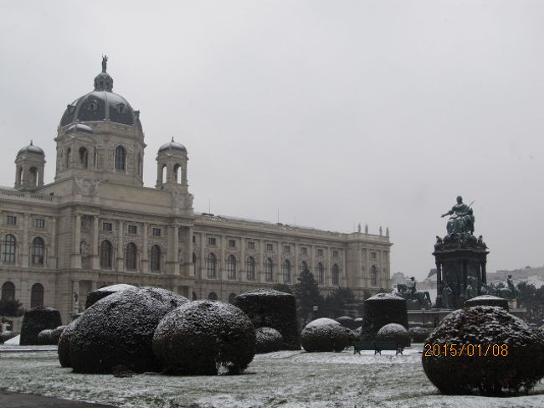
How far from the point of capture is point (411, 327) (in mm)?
35875

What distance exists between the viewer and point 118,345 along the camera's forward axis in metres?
16.3

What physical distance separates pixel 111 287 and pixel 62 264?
52033mm

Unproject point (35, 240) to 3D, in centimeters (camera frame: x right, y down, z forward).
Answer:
(-2431, 370, 7388)

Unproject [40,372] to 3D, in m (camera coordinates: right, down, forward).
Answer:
(-5.66, 4.11, 17.56)

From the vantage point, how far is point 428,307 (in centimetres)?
4119

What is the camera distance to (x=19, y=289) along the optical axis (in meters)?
71.1

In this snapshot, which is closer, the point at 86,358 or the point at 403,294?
the point at 86,358

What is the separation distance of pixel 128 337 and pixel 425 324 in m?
23.2

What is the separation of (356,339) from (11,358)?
14996 millimetres

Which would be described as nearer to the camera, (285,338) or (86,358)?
(86,358)

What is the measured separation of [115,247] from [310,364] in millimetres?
59152

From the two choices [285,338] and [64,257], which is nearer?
[285,338]

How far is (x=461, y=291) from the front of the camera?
1410 inches

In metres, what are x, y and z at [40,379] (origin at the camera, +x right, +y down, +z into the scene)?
(-5.01, 3.81, 15.55)

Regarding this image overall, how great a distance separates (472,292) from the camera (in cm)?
3484

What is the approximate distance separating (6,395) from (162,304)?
4.79 meters

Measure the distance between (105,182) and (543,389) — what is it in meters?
69.8

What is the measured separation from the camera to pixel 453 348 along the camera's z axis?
11.3m

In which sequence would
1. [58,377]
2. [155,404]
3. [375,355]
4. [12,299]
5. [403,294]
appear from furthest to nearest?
1. [12,299]
2. [403,294]
3. [375,355]
4. [58,377]
5. [155,404]

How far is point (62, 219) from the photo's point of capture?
247 feet

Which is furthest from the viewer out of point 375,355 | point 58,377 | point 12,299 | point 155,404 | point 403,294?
point 12,299

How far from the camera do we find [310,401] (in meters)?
11.5
